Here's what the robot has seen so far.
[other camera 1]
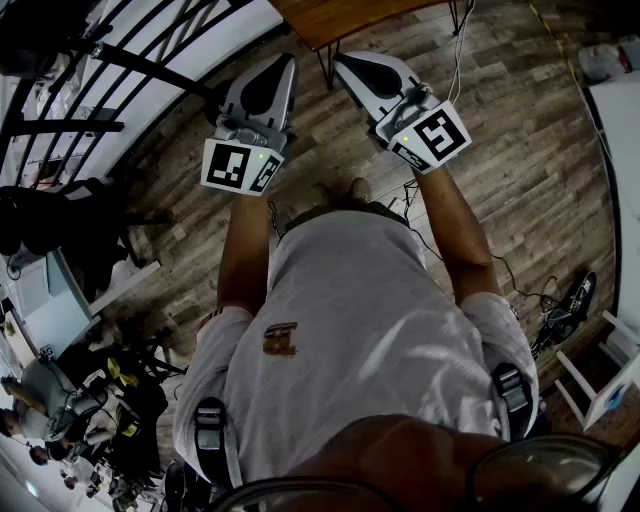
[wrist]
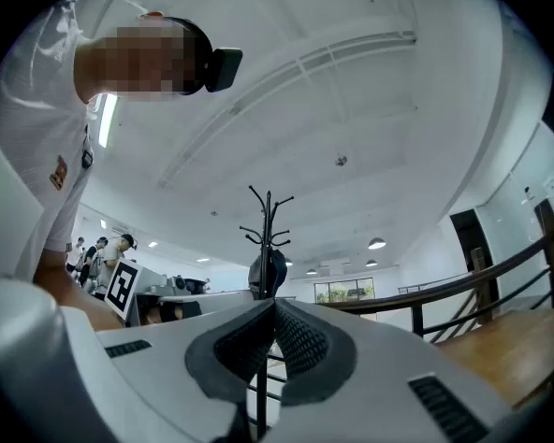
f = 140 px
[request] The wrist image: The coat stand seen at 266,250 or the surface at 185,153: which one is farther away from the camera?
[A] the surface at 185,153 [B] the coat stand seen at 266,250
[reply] [A] the surface at 185,153
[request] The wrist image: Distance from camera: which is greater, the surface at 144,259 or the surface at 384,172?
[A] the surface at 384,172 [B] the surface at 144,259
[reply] [B] the surface at 144,259
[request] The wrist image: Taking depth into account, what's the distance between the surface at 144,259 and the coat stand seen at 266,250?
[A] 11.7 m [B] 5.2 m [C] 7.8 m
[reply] [C] 7.8 m
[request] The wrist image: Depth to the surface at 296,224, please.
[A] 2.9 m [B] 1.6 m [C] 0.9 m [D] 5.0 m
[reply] [D] 5.0 m
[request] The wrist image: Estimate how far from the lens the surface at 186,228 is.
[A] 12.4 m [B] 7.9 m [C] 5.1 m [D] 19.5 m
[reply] [C] 5.1 m
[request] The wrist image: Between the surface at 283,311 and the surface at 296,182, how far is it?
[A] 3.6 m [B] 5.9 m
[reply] [A] 3.6 m
